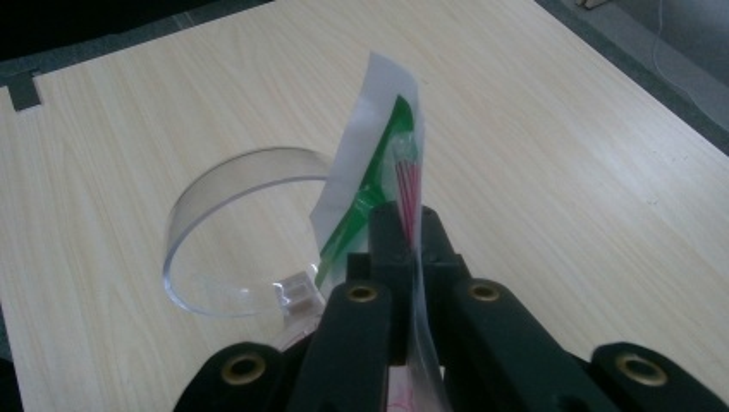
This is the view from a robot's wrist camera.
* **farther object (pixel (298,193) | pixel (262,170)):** pixel (298,193)
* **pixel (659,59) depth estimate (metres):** 1.282
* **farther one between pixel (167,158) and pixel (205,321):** pixel (167,158)
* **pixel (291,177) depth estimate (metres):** 0.114
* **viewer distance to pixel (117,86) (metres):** 0.351
